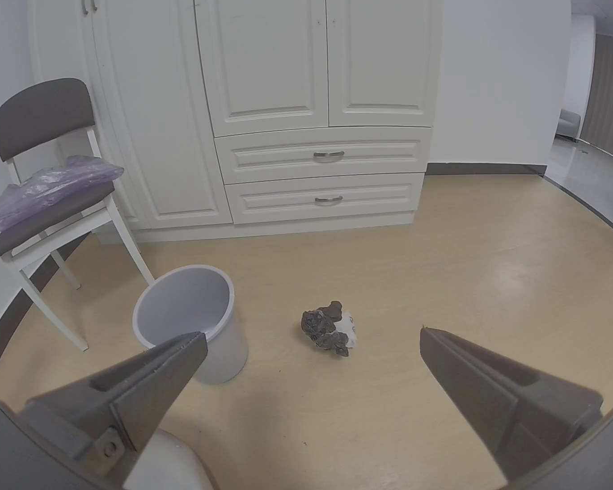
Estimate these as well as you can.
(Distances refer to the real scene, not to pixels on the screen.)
Distance from the spot at (185, 50) to the spot at (369, 135)? Use a full sentence.

The distance separating the spot at (369, 135) and the spot at (185, 50) is roughly 67.5 centimetres.

Please determine whether the spot at (330, 108) is closer to the camera than the spot at (362, 174). Reply YES or NO.

YES

Judging by depth only, is the spot at (216, 312) nearer to the viewer than the spot at (369, 135)? Reply YES or NO.

YES

How far does the camera sit from the spot at (142, 136)? Use a full sentence.

The distance from the camera to the spot at (142, 136) is 67.8 centimetres.

Compute the norm of the vector from the spot at (330, 108) to the spot at (142, 136). Use a full sentence.

Going straight from the spot at (330, 108) to the spot at (142, 136) covers 68.1 centimetres.

Distance of the spot at (185, 50) from the lens? Use a full sentence.

The image puts the spot at (185, 50) at a depth of 51.8 centimetres.

the depth at the spot at (392, 163)? Use a full sentence.

Along the camera's viewing axis, the spot at (392, 163) is 81.1 centimetres out.

how far away is the spot at (392, 163) from the spot at (216, 312)
Use a full sentence.

The distance separating the spot at (216, 312) and the spot at (392, 163) is roughly 78.5 centimetres.

